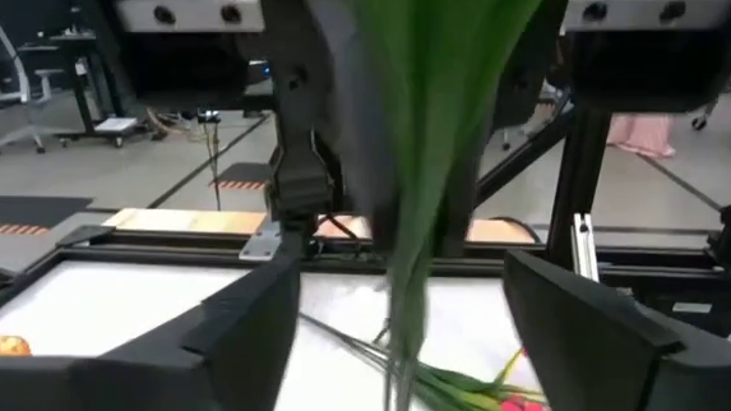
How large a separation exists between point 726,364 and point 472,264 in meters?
0.550

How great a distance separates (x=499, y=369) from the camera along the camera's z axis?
432 mm

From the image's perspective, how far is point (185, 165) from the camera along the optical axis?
3.429 metres

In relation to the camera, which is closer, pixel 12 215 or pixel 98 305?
pixel 98 305

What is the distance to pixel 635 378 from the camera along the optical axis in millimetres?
63

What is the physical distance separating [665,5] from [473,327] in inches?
17.15

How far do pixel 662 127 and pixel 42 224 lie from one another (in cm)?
462.3

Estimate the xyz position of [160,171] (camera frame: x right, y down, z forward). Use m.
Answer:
(-1.663, -0.273, 3.328)

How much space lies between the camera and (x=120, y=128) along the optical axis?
12.870 feet

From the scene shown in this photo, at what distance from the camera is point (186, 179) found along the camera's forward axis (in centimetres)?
314.3

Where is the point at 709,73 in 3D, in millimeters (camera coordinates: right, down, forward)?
(92, -35, 110)

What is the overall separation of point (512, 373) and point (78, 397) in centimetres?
43.3

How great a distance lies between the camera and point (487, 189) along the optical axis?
53.2 centimetres

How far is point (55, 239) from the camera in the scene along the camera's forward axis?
238.9 cm

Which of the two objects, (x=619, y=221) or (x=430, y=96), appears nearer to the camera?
(x=430, y=96)

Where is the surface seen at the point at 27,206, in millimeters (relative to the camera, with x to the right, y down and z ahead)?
(-2306, 5, 2783)

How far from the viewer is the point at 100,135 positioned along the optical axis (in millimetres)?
3914

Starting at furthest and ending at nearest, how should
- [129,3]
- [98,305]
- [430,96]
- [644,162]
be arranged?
[644,162] > [98,305] > [129,3] > [430,96]

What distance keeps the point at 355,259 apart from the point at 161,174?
3.136 meters

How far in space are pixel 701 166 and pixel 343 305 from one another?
382.2 centimetres

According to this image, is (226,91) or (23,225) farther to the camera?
(23,225)

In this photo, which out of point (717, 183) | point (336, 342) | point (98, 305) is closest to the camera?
point (336, 342)

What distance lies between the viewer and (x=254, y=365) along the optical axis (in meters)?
0.075
